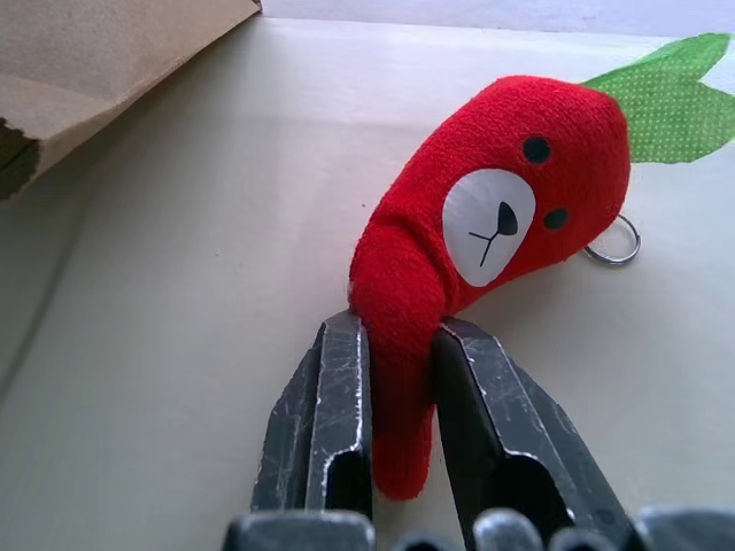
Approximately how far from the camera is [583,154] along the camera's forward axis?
98 mm

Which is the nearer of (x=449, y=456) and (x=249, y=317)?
(x=449, y=456)

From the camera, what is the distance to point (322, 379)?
69 millimetres

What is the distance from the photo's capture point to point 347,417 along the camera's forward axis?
6.2cm

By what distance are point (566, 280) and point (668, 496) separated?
0.056 m

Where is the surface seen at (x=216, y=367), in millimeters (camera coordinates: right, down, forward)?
(-38, 24, 117)

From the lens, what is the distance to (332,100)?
0.163m

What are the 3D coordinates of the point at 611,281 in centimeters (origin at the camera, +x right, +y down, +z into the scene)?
(7.0, 0.2, 12.6)

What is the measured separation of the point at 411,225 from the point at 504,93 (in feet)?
0.130

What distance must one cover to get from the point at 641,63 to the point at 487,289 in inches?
2.78

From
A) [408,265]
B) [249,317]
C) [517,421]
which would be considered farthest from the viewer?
[249,317]

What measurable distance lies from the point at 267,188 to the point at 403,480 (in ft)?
0.311

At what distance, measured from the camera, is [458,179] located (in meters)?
0.096

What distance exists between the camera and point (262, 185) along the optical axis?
145 millimetres

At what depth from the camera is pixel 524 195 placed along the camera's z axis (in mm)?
100

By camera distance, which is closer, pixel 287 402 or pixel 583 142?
pixel 287 402

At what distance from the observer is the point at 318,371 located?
0.237ft

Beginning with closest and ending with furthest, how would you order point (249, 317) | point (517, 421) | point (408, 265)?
point (517, 421) < point (408, 265) < point (249, 317)

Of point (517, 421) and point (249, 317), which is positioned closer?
point (517, 421)

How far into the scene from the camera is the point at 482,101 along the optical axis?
0.104 m

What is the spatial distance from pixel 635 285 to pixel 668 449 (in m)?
0.044

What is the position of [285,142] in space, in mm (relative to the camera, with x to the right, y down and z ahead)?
(-26, -45, 153)
